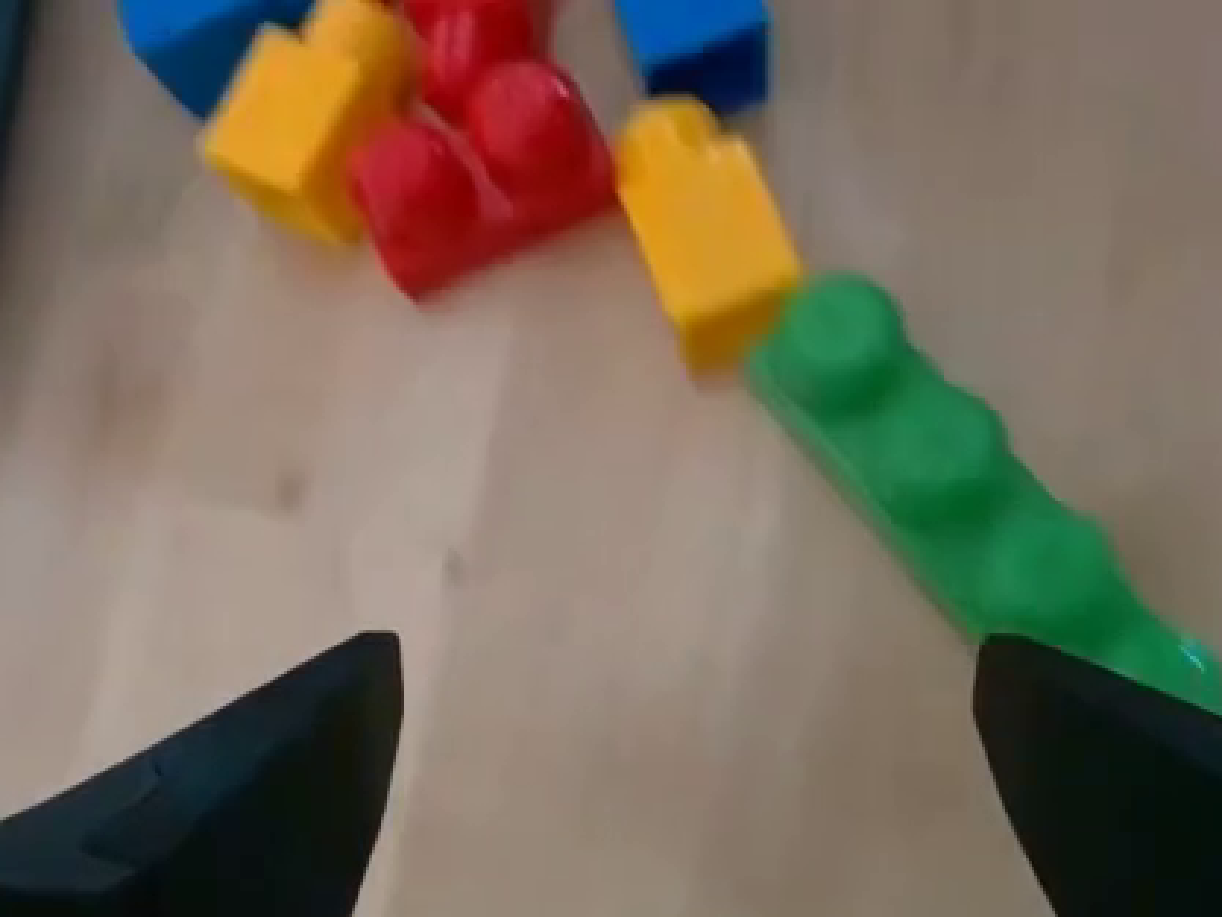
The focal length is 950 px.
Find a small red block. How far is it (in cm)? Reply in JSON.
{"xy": [464, 197], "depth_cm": 22.9}
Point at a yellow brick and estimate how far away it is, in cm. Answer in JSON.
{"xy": [693, 188], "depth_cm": 21.4}
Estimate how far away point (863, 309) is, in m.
0.196
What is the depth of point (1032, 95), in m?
0.236
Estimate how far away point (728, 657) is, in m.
0.226
